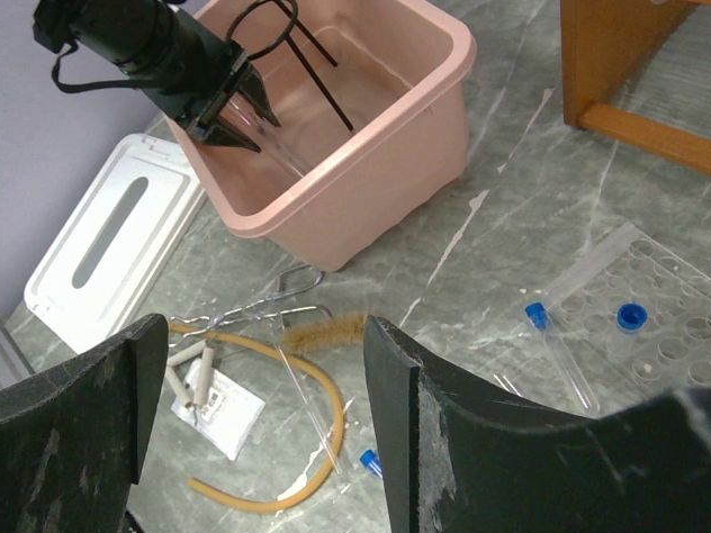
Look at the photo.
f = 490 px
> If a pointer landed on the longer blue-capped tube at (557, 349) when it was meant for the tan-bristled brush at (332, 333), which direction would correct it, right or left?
Left
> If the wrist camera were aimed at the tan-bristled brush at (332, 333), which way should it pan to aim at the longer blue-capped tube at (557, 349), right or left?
Right
